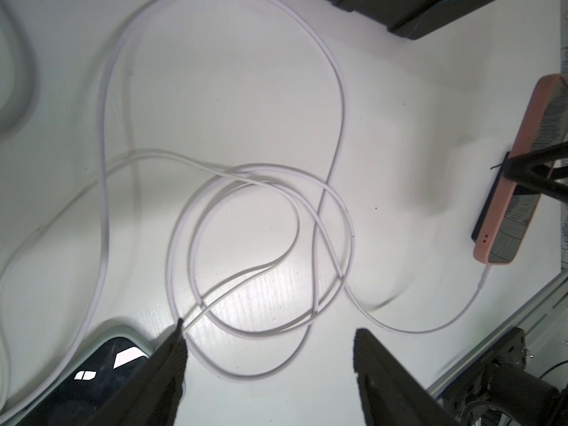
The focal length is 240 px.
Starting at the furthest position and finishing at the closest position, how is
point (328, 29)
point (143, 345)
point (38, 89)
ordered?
point (328, 29) → point (143, 345) → point (38, 89)

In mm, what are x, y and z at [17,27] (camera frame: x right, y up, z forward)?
(-146, 95, 121)

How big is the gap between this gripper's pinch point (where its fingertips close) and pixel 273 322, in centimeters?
11.7

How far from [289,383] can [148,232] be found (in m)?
0.176

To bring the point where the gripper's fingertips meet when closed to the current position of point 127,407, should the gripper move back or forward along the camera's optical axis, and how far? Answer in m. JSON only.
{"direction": "back", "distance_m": 0.037}

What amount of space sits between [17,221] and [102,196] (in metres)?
0.044

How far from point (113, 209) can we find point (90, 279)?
0.144 feet

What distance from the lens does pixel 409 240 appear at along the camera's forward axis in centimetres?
26.8

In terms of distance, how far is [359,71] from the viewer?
0.722 feet

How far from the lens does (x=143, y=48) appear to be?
0.147 metres

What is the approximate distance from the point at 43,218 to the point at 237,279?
0.127 metres

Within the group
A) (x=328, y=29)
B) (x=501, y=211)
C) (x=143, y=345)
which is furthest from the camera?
(x=501, y=211)

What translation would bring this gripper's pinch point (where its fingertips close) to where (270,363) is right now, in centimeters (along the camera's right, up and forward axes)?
(-0.8, -7.4, 11.3)

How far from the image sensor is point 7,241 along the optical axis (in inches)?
5.00

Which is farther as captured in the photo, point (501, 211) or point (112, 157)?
point (501, 211)

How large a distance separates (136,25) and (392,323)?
33.1 centimetres

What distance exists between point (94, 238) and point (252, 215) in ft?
0.343

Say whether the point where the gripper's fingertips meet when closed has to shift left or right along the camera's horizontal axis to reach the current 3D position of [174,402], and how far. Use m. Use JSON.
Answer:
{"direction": "left", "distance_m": 0.034}

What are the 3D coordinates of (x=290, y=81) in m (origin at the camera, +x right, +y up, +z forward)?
(0.004, 0.099, 0.189)

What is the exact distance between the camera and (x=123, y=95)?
0.144 meters

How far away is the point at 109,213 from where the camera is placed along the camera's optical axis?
0.147 meters

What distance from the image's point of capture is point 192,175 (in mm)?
167

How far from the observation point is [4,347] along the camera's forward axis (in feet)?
0.430

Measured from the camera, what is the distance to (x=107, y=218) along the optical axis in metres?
0.146

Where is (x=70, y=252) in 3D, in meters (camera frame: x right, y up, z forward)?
(-0.131, -0.023, 0.140)

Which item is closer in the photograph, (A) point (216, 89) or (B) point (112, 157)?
(B) point (112, 157)

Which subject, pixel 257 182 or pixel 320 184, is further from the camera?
pixel 320 184
